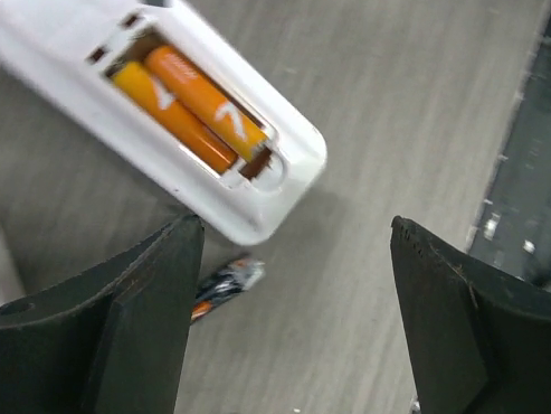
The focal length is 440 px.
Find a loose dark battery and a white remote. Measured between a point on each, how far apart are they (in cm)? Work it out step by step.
Loose dark battery: at (221, 287), depth ≈ 15.5 cm
White remote: at (83, 12), depth ≈ 12.0 cm
Offset across the image ≈ 9.0 cm
Depth offset = 15.5 − 12.0 = 3.5 cm
Total distance = √(offset across the image² + depth offset²) = √(9.0² + 3.5²) = 9.7 cm
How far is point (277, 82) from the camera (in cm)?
16.3
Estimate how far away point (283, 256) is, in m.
0.170
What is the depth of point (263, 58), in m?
0.160
